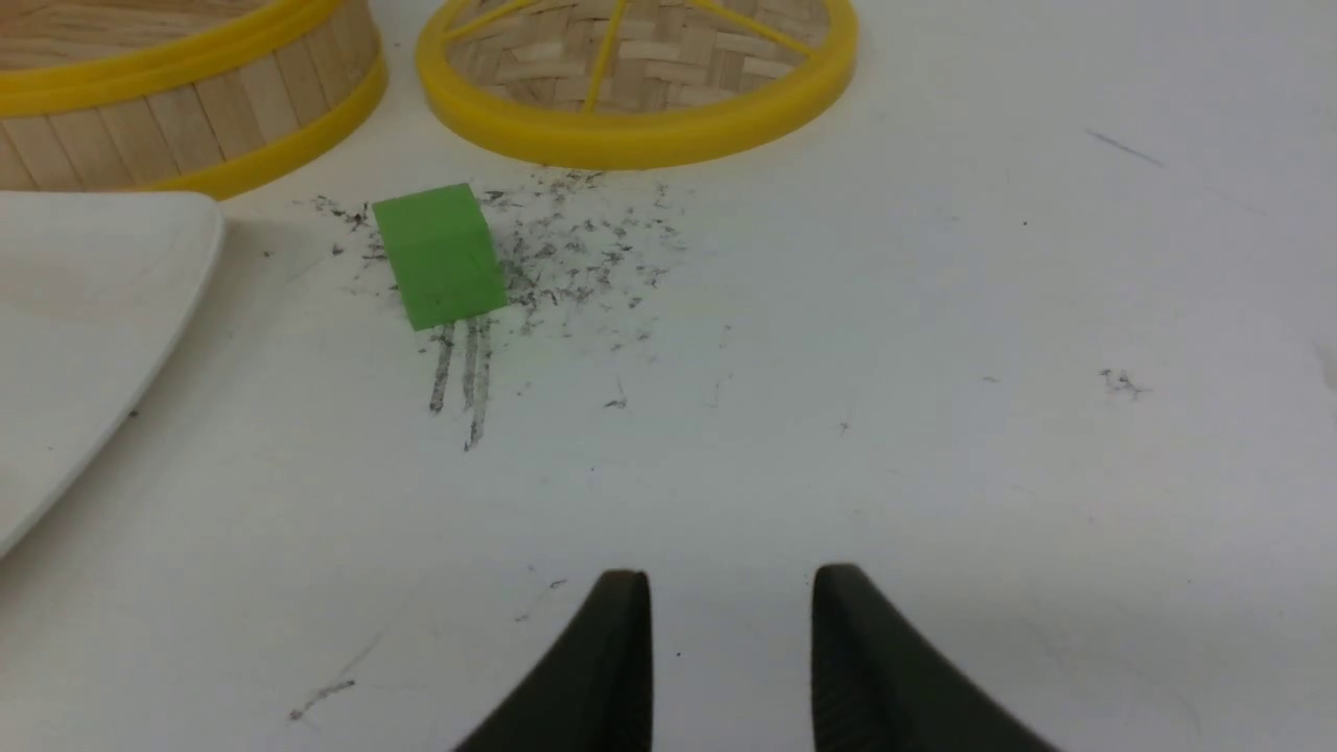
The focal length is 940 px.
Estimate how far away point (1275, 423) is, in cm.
28.7
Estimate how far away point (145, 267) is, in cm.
36.0
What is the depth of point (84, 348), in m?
0.331
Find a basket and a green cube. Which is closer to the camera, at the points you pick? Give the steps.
Basket: at (187, 116), depth ≈ 38.6 cm
Green cube: at (438, 254), depth ≈ 32.5 cm
Depths: 32.5 < 38.6
Closer to the camera: green cube
